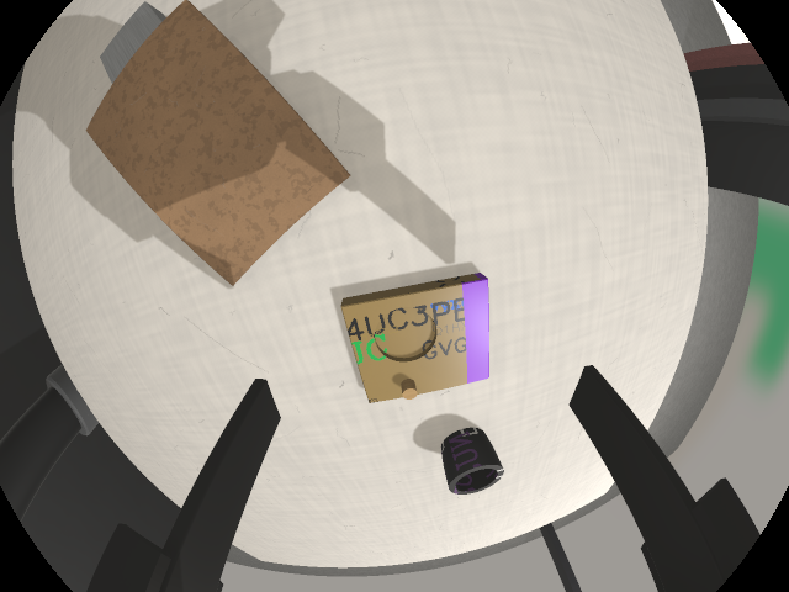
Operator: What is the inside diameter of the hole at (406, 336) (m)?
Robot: 0.029 meters
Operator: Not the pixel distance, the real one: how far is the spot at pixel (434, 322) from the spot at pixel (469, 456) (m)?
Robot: 0.093 meters
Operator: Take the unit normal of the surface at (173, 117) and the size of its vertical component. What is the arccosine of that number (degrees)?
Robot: 15°
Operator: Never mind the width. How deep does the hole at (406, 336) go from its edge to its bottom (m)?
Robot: 0.004 meters
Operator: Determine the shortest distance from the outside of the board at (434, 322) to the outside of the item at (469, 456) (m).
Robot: 0.050 meters
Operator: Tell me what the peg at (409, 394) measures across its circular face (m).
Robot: 0.007 meters
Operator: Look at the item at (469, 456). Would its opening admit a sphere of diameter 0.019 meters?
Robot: yep
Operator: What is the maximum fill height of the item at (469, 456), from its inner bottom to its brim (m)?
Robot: 0.028 meters
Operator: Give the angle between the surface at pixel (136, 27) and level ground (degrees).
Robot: 0°
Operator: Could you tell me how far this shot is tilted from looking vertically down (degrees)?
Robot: 21°
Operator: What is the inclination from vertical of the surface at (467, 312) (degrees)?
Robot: 90°
